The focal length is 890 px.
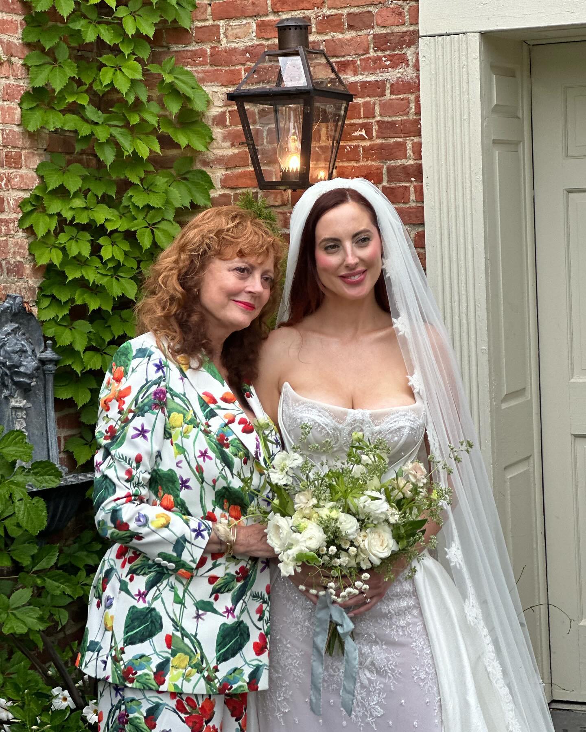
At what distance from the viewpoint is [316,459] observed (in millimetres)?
2520

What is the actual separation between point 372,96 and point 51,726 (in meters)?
2.41

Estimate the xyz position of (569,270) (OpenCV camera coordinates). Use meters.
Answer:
(1.11, -0.38, 3.55)

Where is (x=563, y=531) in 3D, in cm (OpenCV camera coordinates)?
(110, 68, 364)

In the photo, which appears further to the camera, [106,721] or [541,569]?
[541,569]

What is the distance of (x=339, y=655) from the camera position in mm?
2396

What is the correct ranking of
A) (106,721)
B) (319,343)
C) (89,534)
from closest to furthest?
1. (106,721)
2. (319,343)
3. (89,534)

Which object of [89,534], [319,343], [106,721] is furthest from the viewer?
[89,534]

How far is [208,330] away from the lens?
2424 mm

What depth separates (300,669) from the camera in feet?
8.08

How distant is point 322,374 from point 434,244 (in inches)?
33.5

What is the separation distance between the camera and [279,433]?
2.62 metres

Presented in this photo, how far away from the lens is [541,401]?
3.64m

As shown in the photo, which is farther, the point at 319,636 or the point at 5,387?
the point at 5,387

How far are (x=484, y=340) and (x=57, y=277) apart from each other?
159 centimetres

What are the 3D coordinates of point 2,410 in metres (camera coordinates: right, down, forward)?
(-1.00, 0.15, 3.05)

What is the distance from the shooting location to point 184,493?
7.41ft

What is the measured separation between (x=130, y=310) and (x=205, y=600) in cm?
150

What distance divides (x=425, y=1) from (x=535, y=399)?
5.20ft

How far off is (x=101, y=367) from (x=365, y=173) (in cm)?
123

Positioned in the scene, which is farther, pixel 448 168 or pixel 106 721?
pixel 448 168

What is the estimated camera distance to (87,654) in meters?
2.30

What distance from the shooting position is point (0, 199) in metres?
3.14
